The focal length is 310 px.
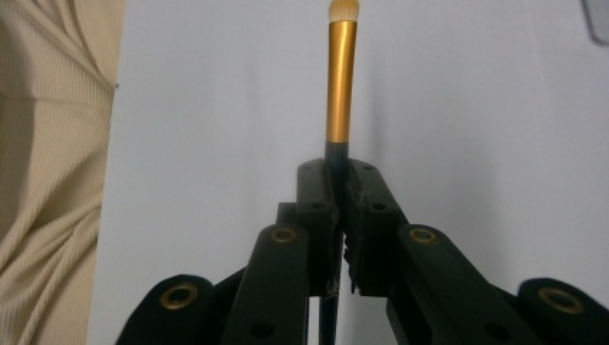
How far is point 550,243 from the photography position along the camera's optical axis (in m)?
0.174

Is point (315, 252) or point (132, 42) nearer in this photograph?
point (315, 252)

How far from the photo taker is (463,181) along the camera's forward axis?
182 mm

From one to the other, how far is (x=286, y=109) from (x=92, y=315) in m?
0.156

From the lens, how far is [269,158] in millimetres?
185

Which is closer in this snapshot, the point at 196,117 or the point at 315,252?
the point at 315,252

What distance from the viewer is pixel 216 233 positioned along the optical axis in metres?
0.176

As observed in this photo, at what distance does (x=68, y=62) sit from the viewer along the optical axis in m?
0.239

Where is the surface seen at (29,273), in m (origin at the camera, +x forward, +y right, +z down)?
(0.209, -0.185, 0.068)

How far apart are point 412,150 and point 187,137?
0.445ft

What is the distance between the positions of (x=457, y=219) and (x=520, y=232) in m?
0.036

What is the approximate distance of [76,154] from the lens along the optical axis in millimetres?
226

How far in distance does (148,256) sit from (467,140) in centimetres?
19.7

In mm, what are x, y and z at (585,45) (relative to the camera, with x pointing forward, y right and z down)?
(201, 182, -83)

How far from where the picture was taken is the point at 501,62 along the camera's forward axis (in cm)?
19.8

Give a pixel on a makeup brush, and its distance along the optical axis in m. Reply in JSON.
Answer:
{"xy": [341, 79], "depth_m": 0.086}

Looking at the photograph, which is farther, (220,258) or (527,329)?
(220,258)

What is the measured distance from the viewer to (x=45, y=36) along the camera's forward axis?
238 millimetres
